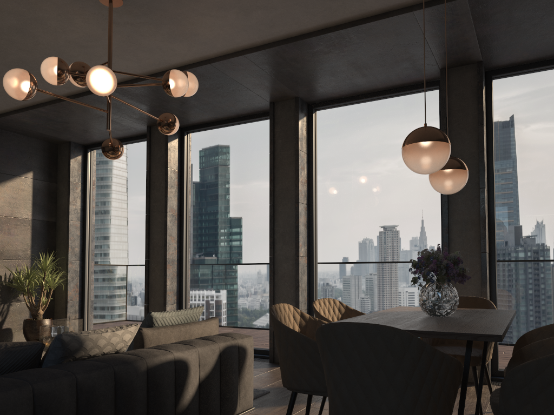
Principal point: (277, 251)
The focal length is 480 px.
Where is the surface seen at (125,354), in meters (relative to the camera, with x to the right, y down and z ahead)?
(-0.78, 0.53, 2.44)

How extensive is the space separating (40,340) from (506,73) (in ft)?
16.5

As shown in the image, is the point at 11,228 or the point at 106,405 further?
the point at 11,228

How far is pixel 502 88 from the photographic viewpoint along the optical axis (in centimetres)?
466

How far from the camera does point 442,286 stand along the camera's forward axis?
2.62 meters

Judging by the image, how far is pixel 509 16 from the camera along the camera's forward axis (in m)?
3.71

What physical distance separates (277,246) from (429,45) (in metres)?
2.55

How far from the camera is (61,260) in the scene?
7240 millimetres

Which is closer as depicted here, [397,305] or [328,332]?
[328,332]

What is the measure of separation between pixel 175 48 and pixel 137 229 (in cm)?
316

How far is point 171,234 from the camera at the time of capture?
6310mm

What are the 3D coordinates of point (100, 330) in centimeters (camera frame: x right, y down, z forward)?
(-91, 41, 246)

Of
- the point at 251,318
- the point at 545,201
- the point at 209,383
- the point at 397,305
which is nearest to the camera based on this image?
the point at 209,383

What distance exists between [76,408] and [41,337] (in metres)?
2.54

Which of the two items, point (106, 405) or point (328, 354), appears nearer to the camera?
point (328, 354)

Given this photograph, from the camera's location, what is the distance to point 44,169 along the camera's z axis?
7181mm

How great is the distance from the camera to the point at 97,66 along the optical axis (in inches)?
119

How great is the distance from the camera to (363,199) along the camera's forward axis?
5.29 meters

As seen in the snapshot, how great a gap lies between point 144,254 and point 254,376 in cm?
295

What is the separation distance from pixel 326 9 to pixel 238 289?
343cm

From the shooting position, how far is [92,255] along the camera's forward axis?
7311 mm

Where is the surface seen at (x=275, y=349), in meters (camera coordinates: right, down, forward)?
(-0.02, 1.12, 5.43)

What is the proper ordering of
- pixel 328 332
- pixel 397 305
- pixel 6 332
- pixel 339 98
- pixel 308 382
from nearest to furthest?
pixel 328 332, pixel 308 382, pixel 397 305, pixel 339 98, pixel 6 332
